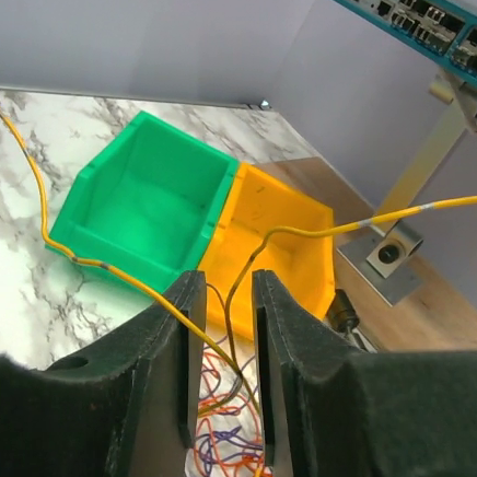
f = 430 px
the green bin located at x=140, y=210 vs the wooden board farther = The wooden board.
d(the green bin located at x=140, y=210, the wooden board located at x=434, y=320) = 38.7 centimetres.
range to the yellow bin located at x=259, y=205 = 49.4 centimetres.
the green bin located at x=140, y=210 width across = 11.8 centimetres.
